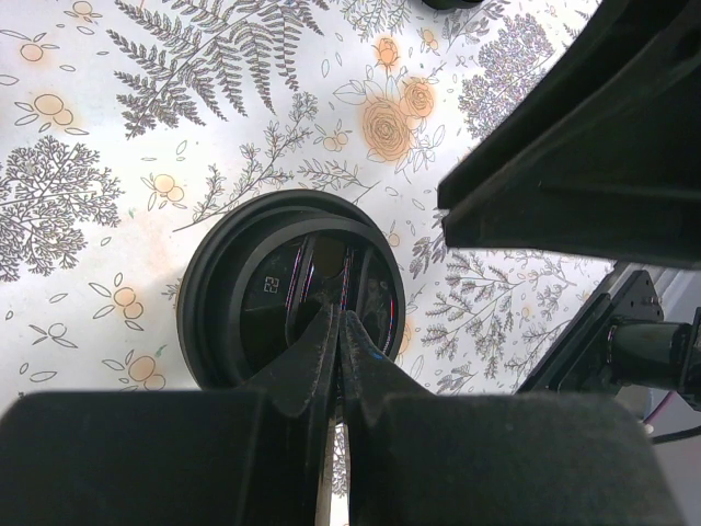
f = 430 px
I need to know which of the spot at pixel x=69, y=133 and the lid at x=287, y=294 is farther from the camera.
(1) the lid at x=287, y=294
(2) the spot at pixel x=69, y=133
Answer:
(2) the spot at pixel x=69, y=133
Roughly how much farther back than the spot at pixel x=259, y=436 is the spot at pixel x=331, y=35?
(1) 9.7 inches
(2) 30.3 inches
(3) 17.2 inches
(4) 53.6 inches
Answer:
(1) 9.7 inches
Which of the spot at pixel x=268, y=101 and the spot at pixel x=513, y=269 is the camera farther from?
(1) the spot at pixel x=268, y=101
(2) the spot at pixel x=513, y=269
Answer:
(2) the spot at pixel x=513, y=269
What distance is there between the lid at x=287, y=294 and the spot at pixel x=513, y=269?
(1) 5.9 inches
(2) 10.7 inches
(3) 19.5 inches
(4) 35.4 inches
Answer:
(2) 10.7 inches
